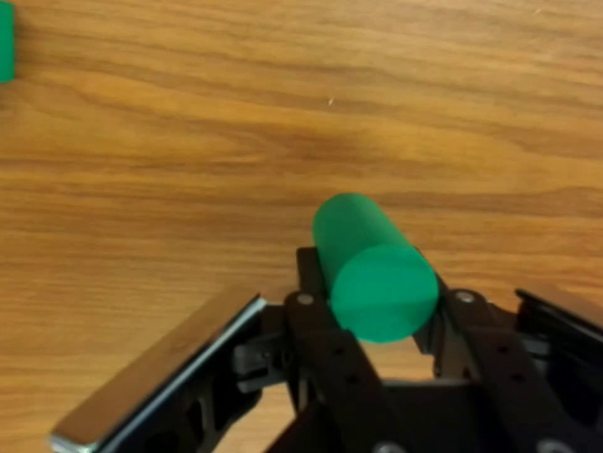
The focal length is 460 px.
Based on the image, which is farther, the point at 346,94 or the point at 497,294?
the point at 497,294

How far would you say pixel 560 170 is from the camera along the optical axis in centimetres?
21.0

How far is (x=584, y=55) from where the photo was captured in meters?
0.192

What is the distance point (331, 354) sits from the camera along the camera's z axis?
96 millimetres

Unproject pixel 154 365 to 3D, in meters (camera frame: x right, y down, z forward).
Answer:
(-0.031, 0.029, 0.097)

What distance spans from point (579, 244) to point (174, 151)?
7.61 inches

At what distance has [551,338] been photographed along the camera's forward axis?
117 millimetres

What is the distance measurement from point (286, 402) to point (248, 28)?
18.5 cm

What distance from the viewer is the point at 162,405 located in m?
0.086

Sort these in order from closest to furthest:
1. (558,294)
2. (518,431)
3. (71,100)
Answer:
(518,431), (558,294), (71,100)

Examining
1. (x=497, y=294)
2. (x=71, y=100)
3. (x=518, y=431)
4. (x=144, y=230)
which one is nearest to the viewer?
(x=518, y=431)

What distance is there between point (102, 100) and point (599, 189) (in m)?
0.221

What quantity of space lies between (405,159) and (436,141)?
15 mm

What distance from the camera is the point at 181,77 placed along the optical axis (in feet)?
0.595

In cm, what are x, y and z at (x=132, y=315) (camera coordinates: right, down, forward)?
(-8.1, 4.3, 21.9)

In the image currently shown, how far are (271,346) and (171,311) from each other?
0.382ft

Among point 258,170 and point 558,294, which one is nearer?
point 558,294

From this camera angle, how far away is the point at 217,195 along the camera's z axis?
20.1 centimetres

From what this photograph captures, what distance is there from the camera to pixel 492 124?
0.200m

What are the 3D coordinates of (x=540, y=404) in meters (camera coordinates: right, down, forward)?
(0.042, 0.031, 0.083)

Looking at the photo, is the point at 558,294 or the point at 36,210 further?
the point at 36,210

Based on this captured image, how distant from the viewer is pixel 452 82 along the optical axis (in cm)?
19.2

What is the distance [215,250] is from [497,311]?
124 mm
